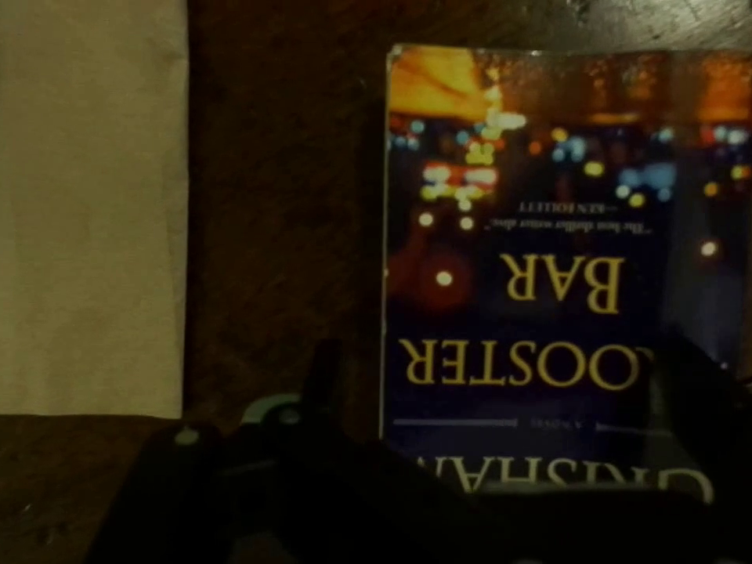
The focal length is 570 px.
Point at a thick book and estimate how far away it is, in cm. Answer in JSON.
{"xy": [570, 163], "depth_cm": 15.7}
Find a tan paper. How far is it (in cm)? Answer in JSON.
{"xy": [59, 73], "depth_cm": 19.6}
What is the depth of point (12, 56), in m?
0.197
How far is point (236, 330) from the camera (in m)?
0.206
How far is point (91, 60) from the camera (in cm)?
19.4
